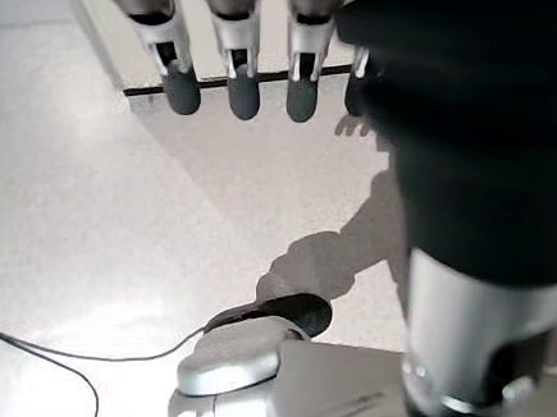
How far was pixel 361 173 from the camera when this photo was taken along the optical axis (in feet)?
2.324

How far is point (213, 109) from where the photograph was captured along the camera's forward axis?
0.717 meters

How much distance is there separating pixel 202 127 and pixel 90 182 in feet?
0.684

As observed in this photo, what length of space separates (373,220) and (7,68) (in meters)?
0.675

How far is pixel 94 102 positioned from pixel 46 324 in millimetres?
374

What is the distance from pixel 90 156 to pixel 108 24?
8.17 inches

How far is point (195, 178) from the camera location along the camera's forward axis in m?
0.674

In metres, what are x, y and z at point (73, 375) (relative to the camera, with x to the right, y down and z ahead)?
(-0.300, 0.245, 0.557)

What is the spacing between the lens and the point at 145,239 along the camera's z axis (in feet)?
2.074

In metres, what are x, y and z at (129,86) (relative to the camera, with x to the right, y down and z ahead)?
(-0.251, -0.204, 0.694)

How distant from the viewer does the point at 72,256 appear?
2.007ft

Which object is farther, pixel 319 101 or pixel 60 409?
pixel 319 101

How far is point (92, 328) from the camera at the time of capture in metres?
0.580

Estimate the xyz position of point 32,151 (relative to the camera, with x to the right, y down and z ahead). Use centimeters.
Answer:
(-40.2, -9.1, 65.9)

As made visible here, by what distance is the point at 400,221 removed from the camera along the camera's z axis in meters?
0.687

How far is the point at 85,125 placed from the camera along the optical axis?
68.3cm

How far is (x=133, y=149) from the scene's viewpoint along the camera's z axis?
0.679 meters

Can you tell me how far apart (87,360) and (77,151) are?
0.337 m

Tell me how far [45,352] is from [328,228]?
47.6cm
